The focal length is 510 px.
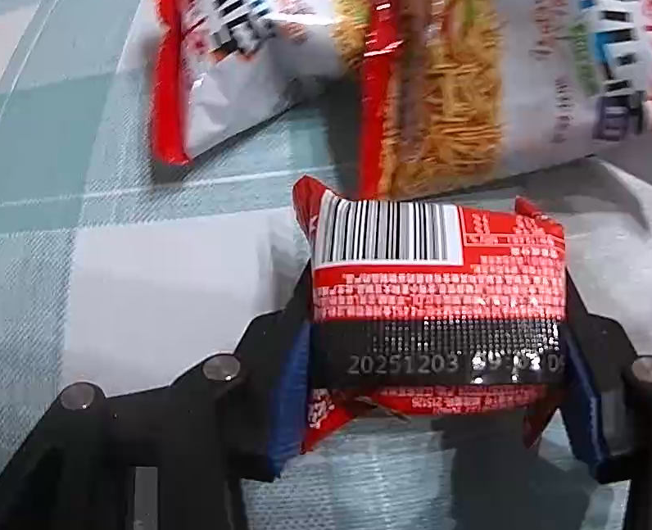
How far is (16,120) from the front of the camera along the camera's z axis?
208 millimetres

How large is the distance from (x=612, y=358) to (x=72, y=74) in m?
0.250

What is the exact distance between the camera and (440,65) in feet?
0.443

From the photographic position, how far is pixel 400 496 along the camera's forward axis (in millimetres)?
131

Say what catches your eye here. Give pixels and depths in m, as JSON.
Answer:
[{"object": "small red snack packet", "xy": [439, 277], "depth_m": 0.099}]

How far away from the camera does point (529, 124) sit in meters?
0.134

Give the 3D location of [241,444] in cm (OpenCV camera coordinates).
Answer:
(-1.5, 3.0, 7.9)

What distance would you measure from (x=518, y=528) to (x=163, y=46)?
197 millimetres

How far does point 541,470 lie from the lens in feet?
0.421

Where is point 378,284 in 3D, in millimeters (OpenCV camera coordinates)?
(10, 4, 101)

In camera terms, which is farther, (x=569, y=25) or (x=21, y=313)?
(x=21, y=313)

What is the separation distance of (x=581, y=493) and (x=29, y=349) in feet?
0.602

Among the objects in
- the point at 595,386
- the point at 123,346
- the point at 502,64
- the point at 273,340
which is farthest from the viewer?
the point at 123,346

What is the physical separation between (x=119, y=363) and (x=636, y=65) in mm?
185

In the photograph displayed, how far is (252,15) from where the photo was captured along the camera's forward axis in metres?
0.148

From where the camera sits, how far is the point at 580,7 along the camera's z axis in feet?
0.369

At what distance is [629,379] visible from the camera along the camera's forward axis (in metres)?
0.076

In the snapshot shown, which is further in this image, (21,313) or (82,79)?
(82,79)
